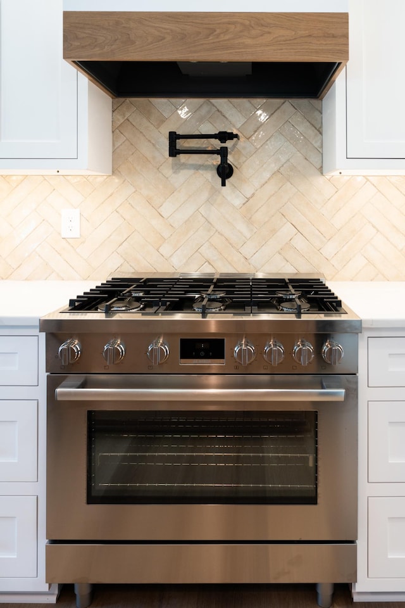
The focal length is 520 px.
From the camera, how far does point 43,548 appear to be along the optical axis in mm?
1548

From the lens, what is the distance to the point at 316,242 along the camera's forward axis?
7.11 ft

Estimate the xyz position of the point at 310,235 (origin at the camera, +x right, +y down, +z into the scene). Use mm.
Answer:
(446, -284, 2166)

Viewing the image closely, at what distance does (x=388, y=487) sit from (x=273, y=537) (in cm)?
36

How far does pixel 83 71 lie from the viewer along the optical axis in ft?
5.68

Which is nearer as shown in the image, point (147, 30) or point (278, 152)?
point (147, 30)

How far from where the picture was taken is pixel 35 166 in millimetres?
1827

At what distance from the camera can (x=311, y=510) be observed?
150 centimetres

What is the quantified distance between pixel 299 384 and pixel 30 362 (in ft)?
2.54

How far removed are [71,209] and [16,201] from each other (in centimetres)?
23

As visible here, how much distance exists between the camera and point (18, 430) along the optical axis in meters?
1.53

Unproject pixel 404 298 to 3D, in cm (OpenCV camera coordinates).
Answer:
(69, -2, 179)

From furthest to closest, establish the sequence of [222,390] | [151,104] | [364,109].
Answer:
[151,104] → [364,109] → [222,390]

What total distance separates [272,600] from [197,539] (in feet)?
1.05

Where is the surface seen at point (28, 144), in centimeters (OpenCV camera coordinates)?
(-61, -55, 182)

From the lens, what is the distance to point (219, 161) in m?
2.14

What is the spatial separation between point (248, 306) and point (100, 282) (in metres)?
0.81

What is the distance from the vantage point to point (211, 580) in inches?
60.0

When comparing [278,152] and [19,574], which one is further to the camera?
[278,152]

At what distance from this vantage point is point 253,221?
7.11ft

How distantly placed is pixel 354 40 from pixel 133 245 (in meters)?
1.11

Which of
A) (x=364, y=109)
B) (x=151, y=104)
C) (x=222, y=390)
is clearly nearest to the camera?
(x=222, y=390)
